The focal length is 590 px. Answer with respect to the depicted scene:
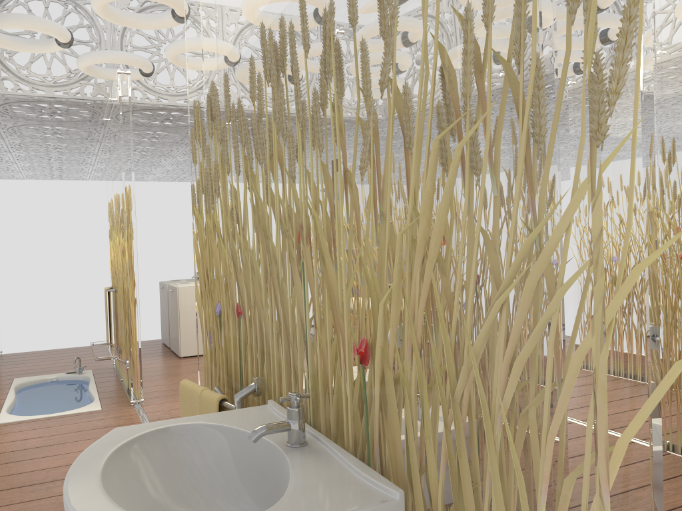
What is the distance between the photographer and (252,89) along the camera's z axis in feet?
4.71

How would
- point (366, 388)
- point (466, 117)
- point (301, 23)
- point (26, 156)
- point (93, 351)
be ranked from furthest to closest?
point (26, 156), point (93, 351), point (301, 23), point (366, 388), point (466, 117)

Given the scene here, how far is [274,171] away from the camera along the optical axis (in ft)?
4.29

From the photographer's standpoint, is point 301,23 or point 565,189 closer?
point 565,189

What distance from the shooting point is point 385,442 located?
2.93 ft

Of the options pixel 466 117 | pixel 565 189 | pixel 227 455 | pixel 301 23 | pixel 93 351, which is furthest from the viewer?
pixel 93 351

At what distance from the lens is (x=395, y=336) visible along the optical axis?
852 millimetres

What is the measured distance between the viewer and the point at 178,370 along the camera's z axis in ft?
19.2

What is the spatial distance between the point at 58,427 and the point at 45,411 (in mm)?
712

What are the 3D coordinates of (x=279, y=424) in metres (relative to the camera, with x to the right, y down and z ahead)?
(-0.11, 0.31, 1.09)

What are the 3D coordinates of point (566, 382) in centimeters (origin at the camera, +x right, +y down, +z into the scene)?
(21, 12, 56)

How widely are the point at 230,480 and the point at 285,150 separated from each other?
686 millimetres

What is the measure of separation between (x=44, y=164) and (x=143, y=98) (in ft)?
16.4

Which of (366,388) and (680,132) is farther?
(680,132)

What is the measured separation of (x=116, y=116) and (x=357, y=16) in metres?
4.38

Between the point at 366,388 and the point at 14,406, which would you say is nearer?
the point at 366,388

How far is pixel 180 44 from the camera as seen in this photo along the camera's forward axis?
5319 mm

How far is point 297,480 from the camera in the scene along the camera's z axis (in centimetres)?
93

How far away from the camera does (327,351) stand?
108 cm

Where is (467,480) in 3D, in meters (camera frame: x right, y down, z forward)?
(0.15, 0.27, 0.71)

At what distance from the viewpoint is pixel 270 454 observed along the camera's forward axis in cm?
113

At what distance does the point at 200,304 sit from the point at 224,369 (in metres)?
0.37

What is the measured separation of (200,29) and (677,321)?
2.77m
